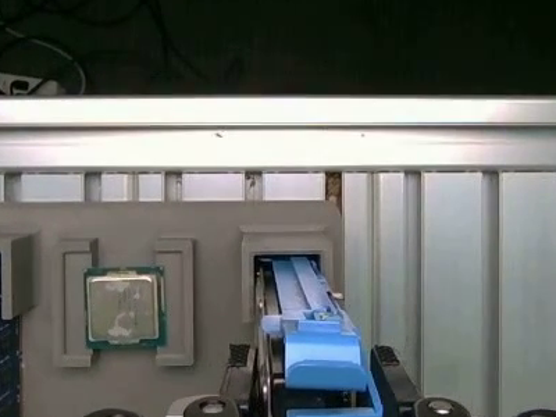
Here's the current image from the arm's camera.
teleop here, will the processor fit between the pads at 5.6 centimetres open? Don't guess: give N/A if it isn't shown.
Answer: yes
